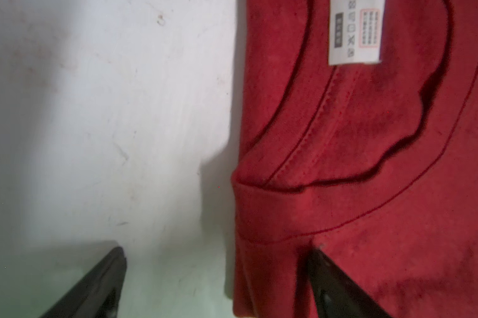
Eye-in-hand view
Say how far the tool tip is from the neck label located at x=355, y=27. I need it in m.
0.108
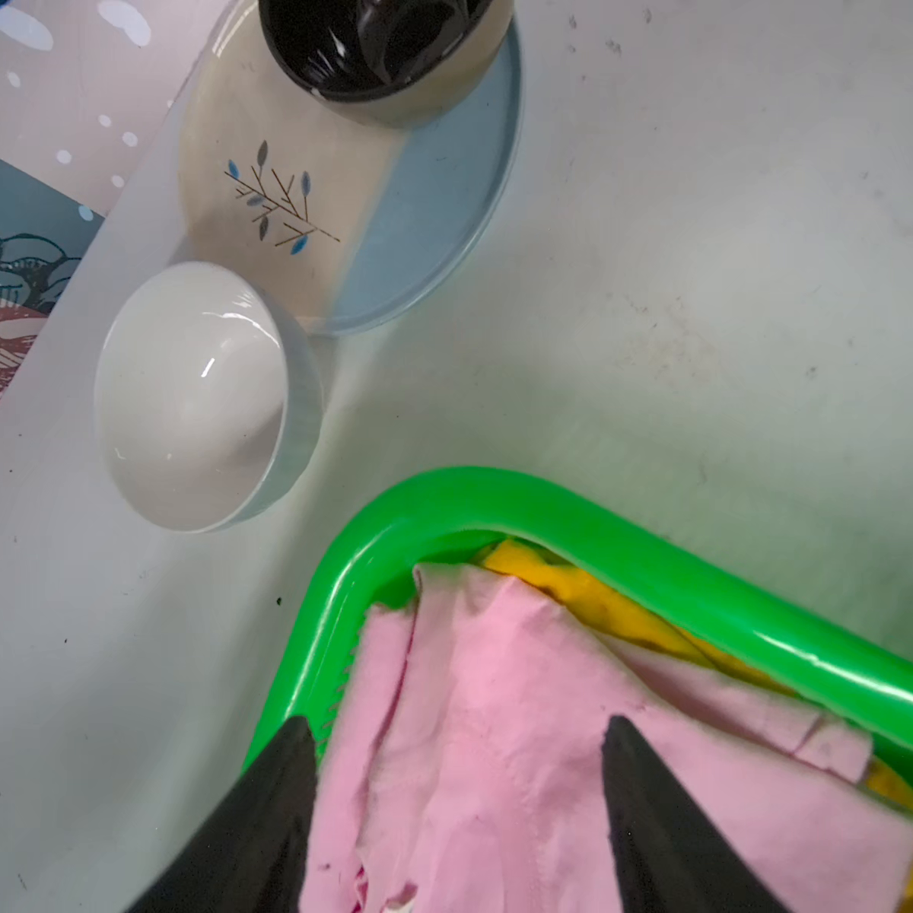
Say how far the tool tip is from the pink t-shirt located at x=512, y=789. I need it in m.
0.132
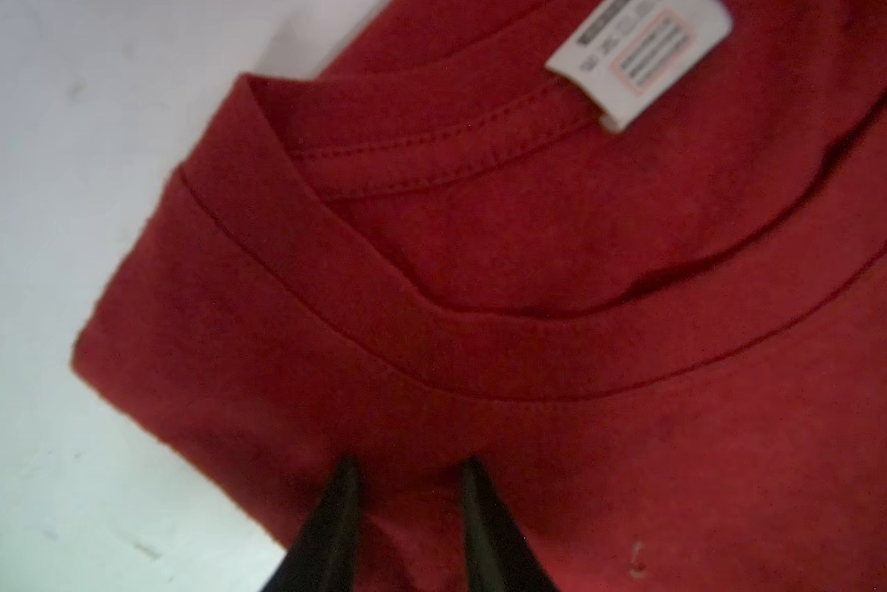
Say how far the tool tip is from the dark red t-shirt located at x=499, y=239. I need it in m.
0.064
